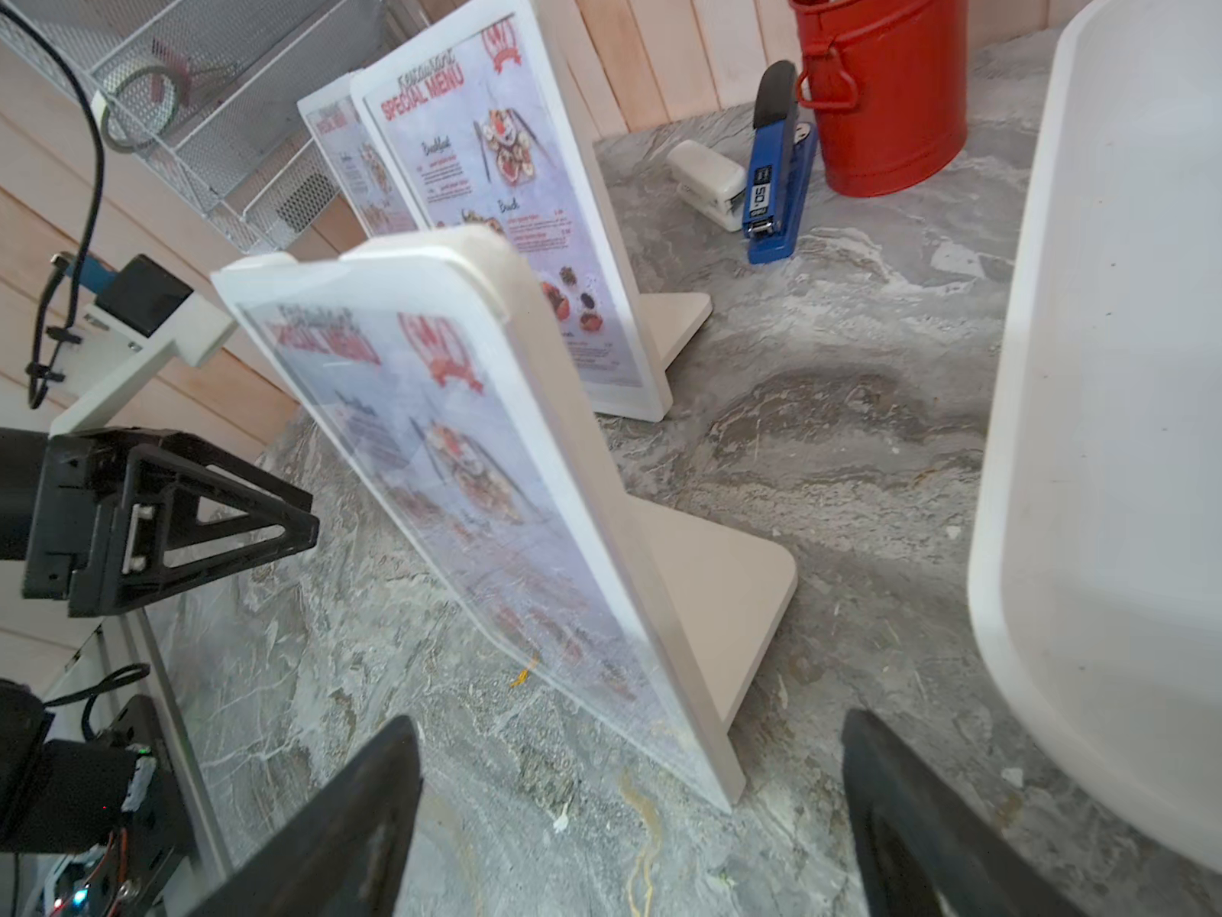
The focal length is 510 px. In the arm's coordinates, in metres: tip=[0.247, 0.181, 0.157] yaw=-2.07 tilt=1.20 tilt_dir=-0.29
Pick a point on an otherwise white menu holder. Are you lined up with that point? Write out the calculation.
Otherwise white menu holder: at (627, 597)
Spot straight below the gripper: (818, 828)
Error right in the picture ≈ -0.009 m
Error up in the picture ≈ 0.034 m
Picture right, in the arm's axes = (cos(yaw), sin(yaw)) = (cos(-2.07), sin(-2.07)) = (-0.479, -0.878)
Picture up, in the arm's axes = (-sin(yaw), cos(yaw)) = (0.878, -0.479)
Move = error right × picture right + error up × picture up = -0.009 × (-0.479, -0.878) + 0.034 × (0.878, -0.479) = (0.034, -0.008) m
Target = tip + move = (0.247, 0.181) + (0.034, -0.008) = (0.281, 0.173) m
Length of the move = √(0.034² + (-0.008)²) = 0.035 m
Lined up (within 0.02 m)? 0.035 ≥ 0.02, so no
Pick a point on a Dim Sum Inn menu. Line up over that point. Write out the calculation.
Dim Sum Inn menu: at (463, 122)
Spot straight below the gripper: (818, 828)
Error right in the picture ≈ -0.085 m
Error up in the picture ≈ 0.278 m
Picture right, in the arm's axes = (cos(yaw), sin(yaw)) = (cos(-2.07), sin(-2.07)) = (-0.479, -0.878)
Picture up, in the arm's axes = (-sin(yaw), cos(yaw)) = (0.878, -0.479)
Move = error right × picture right + error up × picture up = -0.085 × (-0.479, -0.878) + 0.278 × (0.878, -0.479) = (0.285, -0.059) m
Target = tip + move = (0.247, 0.181) + (0.285, -0.059) = (0.532, 0.122) m
Length of the move = √(0.285² + (-0.059)²) = 0.291 m
Already lined up (within 0.02 m)? 0.291 ≥ 0.02, so no
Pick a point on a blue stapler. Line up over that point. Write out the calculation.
Blue stapler: at (784, 147)
Spot straight below the gripper: (818, 828)
Error right in the picture ≈ 0.068 m (measured parallel to the ground, though from here the point appears left of the landing spot)
Error up in the picture ≈ 0.377 m
Picture right, in the arm's axes = (cos(yaw), sin(yaw)) = (cos(-2.07), sin(-2.07)) = (-0.479, -0.878)
Picture up, in the arm's axes = (-sin(yaw), cos(yaw)) = (0.878, -0.479)
Move = error right × picture right + error up × picture up = 0.068 × (-0.479, -0.878) + 0.377 × (0.878, -0.479) = (0.298, -0.240) m
Target = tip + move = (0.247, 0.181) + (0.298, -0.240) = (0.545, -0.059) m
Length of the move = √(0.298² + (-0.240)²) = 0.383 m
Already lined up (within 0.02 m)? 0.383 ≥ 0.02, so no
